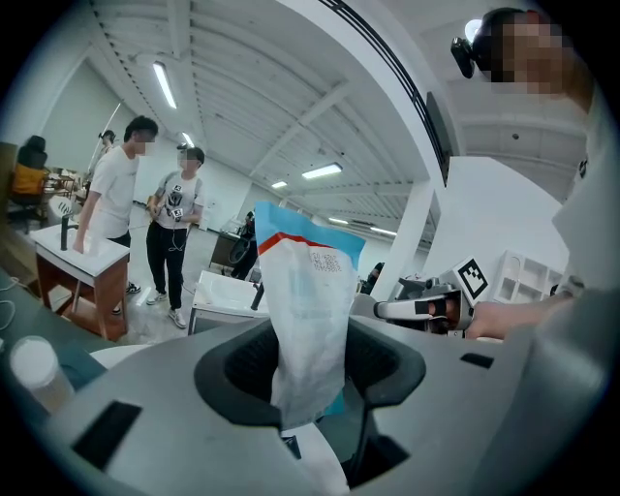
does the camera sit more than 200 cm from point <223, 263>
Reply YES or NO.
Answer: YES
